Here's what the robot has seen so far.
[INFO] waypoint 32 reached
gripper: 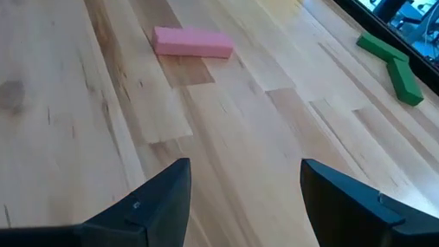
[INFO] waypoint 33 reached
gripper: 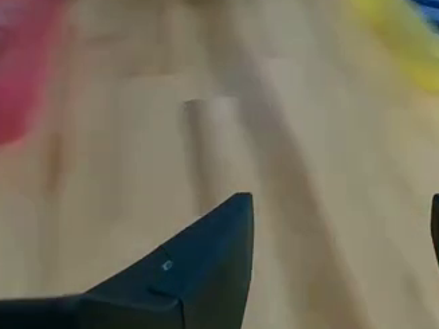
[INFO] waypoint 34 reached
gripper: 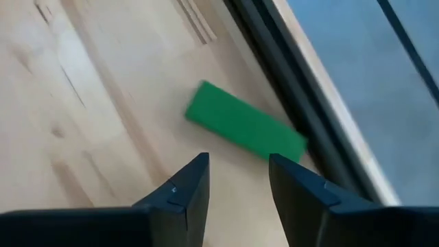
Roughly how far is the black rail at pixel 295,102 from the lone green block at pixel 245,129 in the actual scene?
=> around 1.6 in
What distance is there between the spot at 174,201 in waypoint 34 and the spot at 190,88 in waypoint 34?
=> around 3.6 in
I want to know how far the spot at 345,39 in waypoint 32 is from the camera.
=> around 15.9 in
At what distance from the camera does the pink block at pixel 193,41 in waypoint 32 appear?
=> around 10.3 in
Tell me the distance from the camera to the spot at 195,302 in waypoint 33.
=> around 2.7 in
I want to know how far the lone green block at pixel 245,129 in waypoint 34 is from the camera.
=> around 5.1 in
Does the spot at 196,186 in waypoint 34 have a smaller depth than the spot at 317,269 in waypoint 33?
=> yes
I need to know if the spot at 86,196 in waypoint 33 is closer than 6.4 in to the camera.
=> no
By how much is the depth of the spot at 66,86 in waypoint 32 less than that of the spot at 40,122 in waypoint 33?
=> 6.8 in
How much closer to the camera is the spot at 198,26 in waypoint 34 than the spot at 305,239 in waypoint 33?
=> 5.9 in
